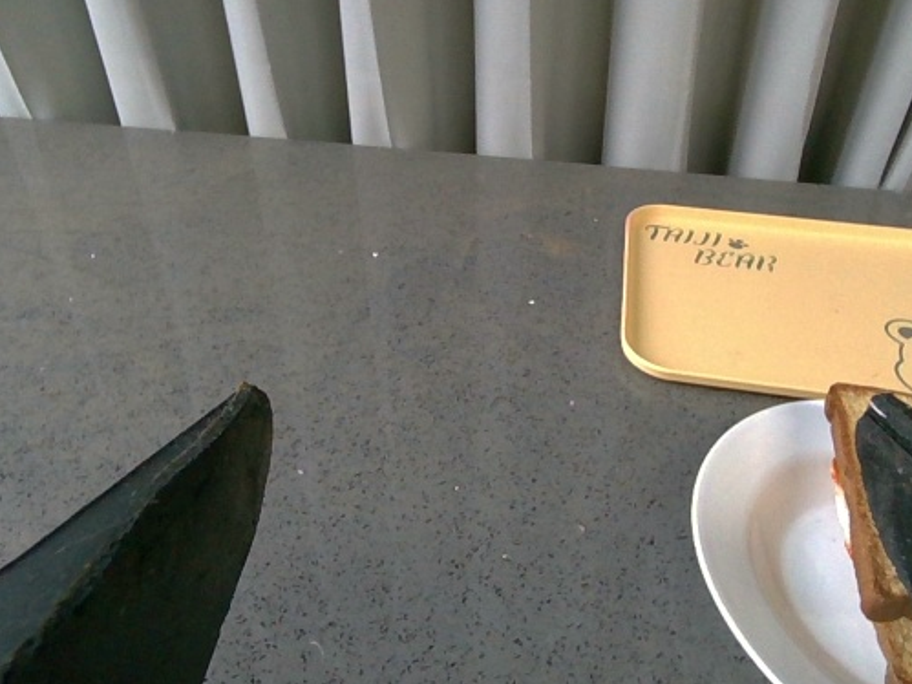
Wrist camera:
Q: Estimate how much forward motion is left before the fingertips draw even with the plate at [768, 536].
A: The remaining forward travel before the fingers are even with the plate at [768, 536] is 0.166 meters.
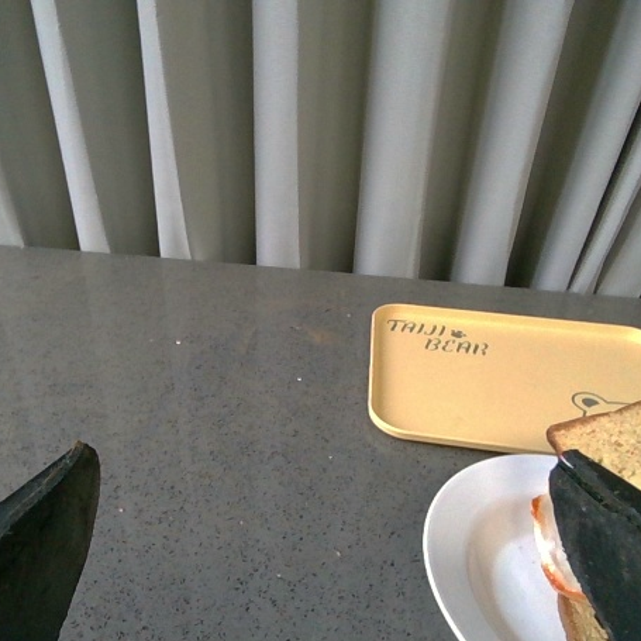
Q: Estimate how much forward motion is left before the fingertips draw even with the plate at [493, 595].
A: The remaining forward travel before the fingers are even with the plate at [493, 595] is 0.143 meters.
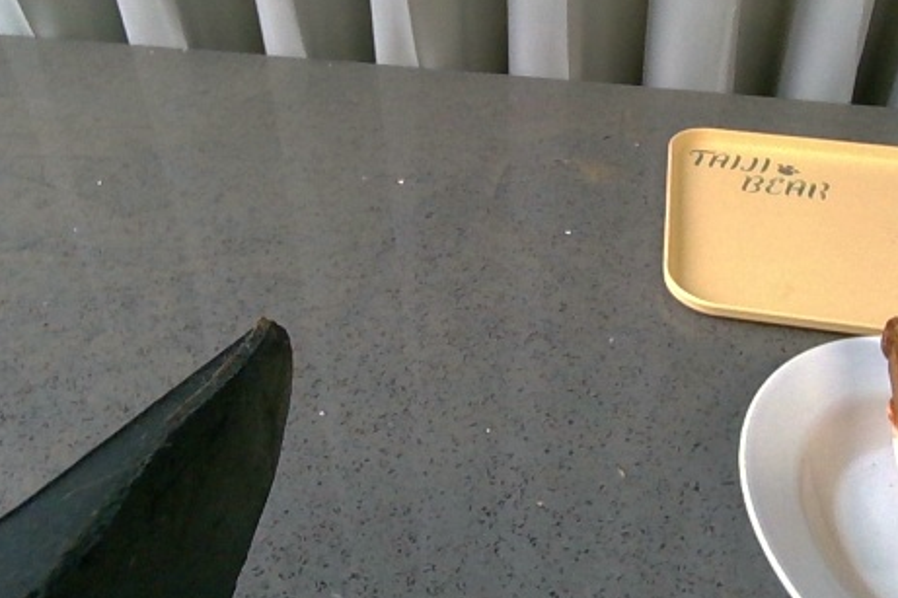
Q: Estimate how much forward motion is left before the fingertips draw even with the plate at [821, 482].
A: The remaining forward travel before the fingers are even with the plate at [821, 482] is 0.165 meters.
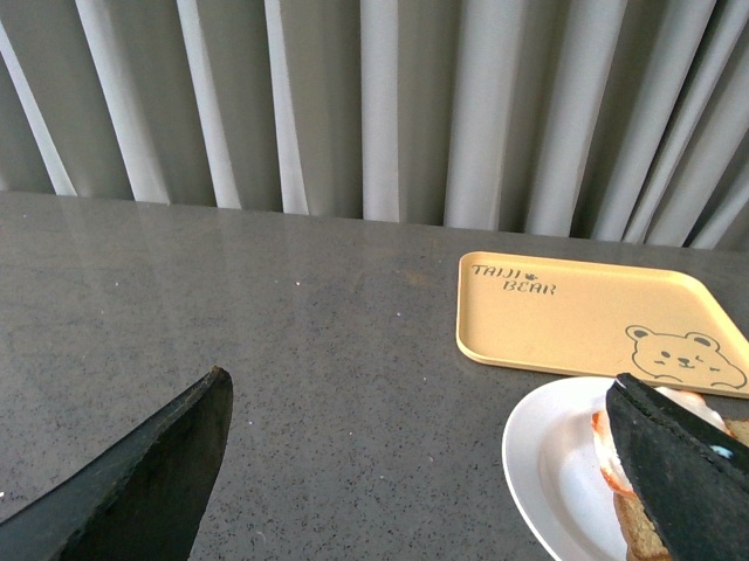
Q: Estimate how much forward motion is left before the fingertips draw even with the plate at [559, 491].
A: The remaining forward travel before the fingers are even with the plate at [559, 491] is 0.145 meters.
